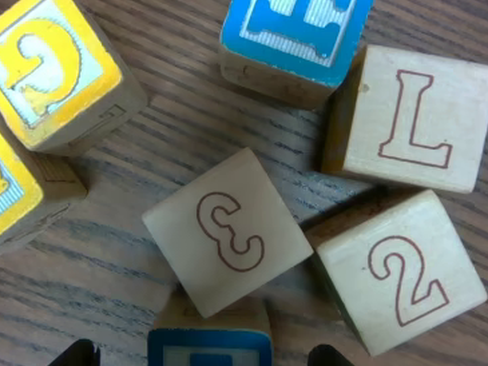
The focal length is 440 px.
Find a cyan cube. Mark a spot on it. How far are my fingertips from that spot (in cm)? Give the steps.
Where the fingertips would meet: at (213, 365), depth ≈ 9.5 cm
Cyan cube: at (300, 7), depth ≈ 9.7 cm
Ahead = object depth - fingertip depth = 9.7 - 9.5 = 0.2 cm
Right of the fingertips ≈ 2.0 cm
Down from the fingertips ≈ -8.0 cm
Straight-line distance = sqrt(ahead^2 + right^2 + down^2) = sqrt(0.2^2 + 2.0^2 + (-8.0)^2) = 8.2 cm
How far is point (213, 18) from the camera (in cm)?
12.8
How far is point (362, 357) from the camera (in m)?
0.131
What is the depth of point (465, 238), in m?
0.128
